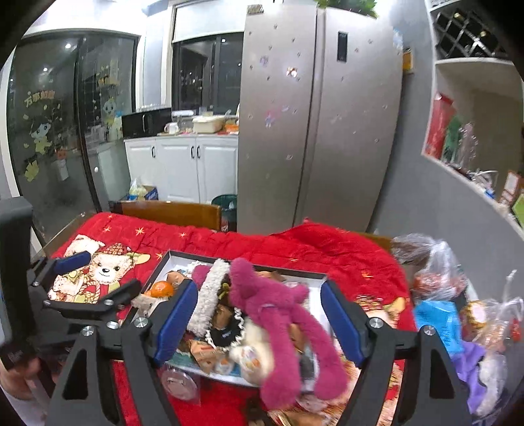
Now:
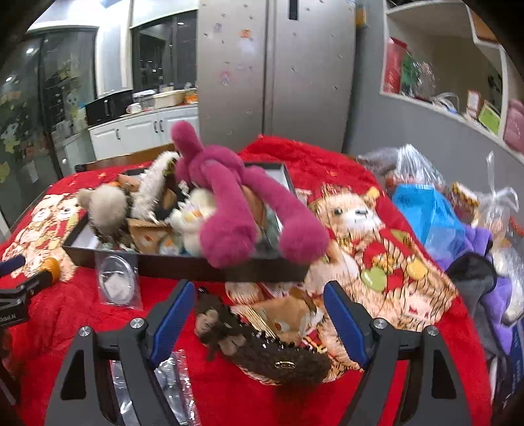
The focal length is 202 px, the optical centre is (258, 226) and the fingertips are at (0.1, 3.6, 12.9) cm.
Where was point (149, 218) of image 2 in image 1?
[207, 341]
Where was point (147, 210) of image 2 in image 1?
[203, 329]
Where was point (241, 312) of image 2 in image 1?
[276, 415]
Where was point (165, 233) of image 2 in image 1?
[222, 355]
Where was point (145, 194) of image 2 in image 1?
[201, 314]
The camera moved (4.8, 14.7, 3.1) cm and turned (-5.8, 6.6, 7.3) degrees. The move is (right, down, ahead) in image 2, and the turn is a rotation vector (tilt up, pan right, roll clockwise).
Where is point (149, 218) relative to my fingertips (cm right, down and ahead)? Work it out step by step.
Same point in image 1: (207, 341)
Lens distortion: too large to triangulate
Estimated depth: about 20.3 cm
Right of the camera: about -12.2 cm
Down from the camera: about -0.9 cm
Offset = (right, down, depth) - fingertips = (-12.2, -0.9, 20.3) - (0.1, 3.6, 12.9) = (-12.3, -4.5, 7.4) cm
Between the fingers? no
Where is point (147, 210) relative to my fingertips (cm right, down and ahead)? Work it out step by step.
Same point in image 1: (203, 329)
Lens distortion: too large to triangulate
Estimated depth: about 22.2 cm
Right of the camera: about -13.7 cm
Down from the camera: about -1.9 cm
Offset = (right, down, depth) - fingertips = (-13.7, -1.9, 22.2) - (0.1, 3.6, 12.9) = (-13.8, -5.5, 9.3) cm
Between the fingers? no
